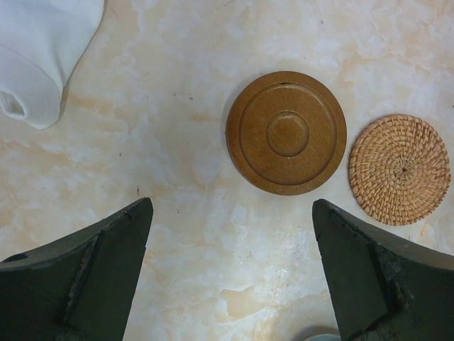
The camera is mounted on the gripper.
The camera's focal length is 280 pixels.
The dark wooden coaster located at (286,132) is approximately 107 millimetres in width.
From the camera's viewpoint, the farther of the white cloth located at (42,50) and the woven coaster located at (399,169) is the woven coaster.
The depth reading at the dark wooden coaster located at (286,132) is 247 millimetres.
